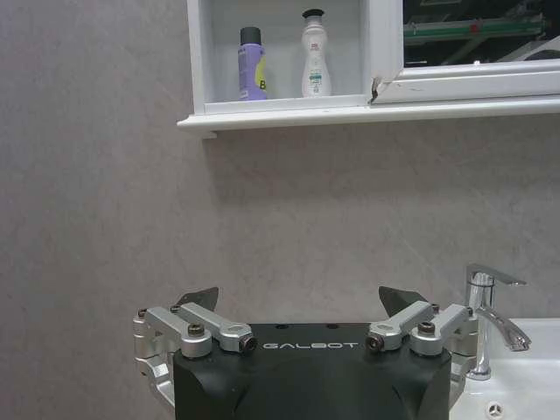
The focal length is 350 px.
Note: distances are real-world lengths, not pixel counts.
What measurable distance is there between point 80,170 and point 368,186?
564 mm

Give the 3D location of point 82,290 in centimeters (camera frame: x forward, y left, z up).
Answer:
(70.5, 41.2, -15.6)

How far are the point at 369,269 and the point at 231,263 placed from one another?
0.869ft

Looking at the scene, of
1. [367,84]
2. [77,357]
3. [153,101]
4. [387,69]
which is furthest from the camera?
[77,357]

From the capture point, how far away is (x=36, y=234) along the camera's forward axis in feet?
2.29

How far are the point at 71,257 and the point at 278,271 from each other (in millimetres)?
427

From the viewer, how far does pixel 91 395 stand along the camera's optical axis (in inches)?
28.76

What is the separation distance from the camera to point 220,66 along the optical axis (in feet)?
2.08

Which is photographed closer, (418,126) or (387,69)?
(387,69)

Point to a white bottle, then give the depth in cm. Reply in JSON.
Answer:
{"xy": [315, 53], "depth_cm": 55.8}

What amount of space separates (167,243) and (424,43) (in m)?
0.60

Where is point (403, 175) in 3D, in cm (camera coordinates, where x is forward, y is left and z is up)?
(62.4, -22.1, 7.3)

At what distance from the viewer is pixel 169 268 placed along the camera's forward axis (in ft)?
2.25

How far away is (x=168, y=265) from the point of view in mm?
685

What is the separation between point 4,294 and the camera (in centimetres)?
71.8

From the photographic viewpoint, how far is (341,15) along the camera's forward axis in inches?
24.25

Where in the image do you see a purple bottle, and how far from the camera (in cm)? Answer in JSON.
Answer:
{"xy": [252, 64], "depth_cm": 55.4}

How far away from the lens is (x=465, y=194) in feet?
2.04

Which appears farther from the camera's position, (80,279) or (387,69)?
(80,279)
